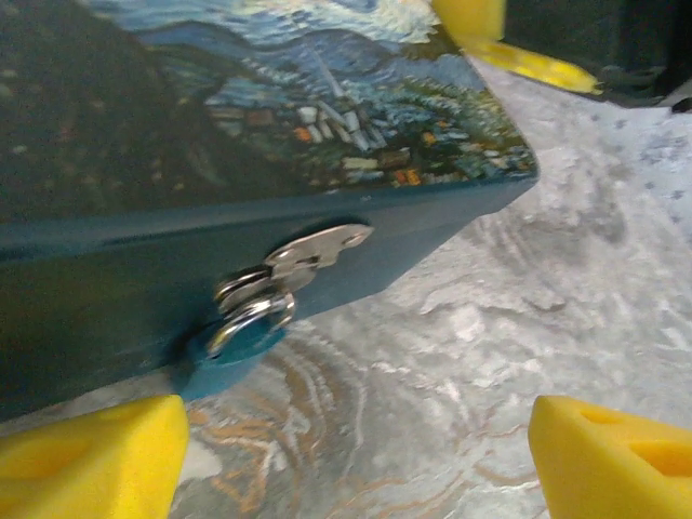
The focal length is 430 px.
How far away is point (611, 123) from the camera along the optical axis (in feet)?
1.872

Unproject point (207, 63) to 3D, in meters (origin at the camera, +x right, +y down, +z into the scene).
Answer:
(-0.023, -0.031, 0.067)

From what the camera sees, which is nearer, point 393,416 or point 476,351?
point 393,416

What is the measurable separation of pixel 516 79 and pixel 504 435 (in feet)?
1.276

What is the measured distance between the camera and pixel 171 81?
0.060 meters

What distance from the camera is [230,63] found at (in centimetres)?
7.0

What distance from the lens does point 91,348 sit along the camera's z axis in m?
0.072

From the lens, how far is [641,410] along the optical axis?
0.236 m

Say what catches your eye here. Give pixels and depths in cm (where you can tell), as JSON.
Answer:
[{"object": "small padlock", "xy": [243, 330], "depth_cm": 9.1}, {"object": "silver hasp", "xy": [319, 247]}, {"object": "painted teal box", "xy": [357, 130], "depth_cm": 8.1}]

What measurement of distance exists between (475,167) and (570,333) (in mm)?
176

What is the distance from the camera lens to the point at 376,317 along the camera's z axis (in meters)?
0.163

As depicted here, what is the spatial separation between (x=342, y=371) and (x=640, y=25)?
5.30 inches

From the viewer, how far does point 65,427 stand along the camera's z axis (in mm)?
74

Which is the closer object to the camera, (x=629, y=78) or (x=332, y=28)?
(x=332, y=28)

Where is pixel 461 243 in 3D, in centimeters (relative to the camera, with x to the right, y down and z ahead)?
(5.7, -0.8, 22.1)

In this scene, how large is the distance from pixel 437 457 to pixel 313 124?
0.121 meters

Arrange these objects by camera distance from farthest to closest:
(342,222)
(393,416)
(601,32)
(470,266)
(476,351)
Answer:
(470,266) → (476,351) → (393,416) → (601,32) → (342,222)

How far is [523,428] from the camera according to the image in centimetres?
17.6
